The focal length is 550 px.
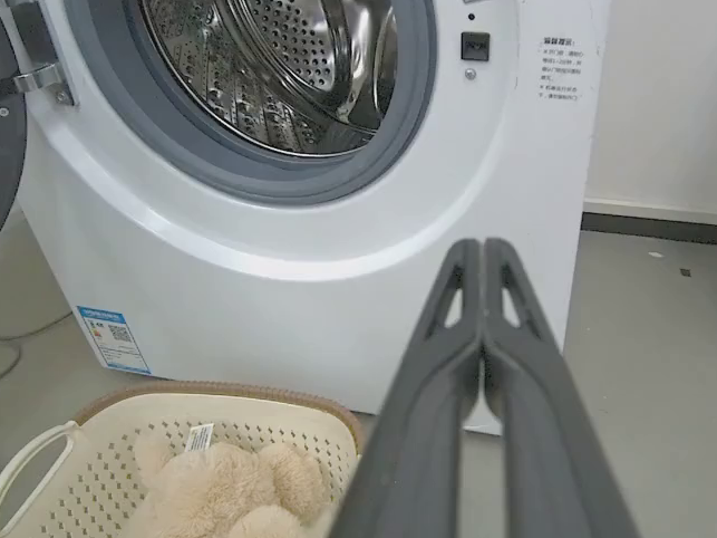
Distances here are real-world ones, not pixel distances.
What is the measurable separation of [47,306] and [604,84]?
996 mm

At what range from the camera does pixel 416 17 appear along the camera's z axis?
0.408m

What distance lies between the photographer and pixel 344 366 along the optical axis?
66.1 cm

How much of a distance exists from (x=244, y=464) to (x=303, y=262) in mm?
201

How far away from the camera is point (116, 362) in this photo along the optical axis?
0.815m

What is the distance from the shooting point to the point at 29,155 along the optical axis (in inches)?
24.66

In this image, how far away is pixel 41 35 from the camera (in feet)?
1.780

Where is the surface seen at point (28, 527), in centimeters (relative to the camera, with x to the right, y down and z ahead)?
(-28.1, 22.2, 54.7)

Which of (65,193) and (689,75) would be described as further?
(689,75)

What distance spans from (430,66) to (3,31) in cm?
37.3

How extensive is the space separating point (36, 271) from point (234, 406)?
69.1 centimetres

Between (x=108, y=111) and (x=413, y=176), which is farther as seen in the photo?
(x=108, y=111)

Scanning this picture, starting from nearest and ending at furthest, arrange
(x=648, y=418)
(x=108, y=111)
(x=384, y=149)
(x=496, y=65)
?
(x=496, y=65), (x=384, y=149), (x=108, y=111), (x=648, y=418)

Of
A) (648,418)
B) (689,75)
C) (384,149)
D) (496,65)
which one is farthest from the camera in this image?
(689,75)

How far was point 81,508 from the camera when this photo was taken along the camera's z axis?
601mm

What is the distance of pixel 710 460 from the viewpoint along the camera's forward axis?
607 millimetres

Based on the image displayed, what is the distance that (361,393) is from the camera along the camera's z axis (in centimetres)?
67.9

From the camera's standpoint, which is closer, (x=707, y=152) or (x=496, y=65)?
(x=496, y=65)

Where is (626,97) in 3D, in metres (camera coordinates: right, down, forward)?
(0.435, -0.281, 0.822)

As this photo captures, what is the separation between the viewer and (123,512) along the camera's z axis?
644mm

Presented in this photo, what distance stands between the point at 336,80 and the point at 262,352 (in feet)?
1.446

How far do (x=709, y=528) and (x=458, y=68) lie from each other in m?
0.548

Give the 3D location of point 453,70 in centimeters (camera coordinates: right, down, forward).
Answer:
(7.4, -15.8, 42.3)
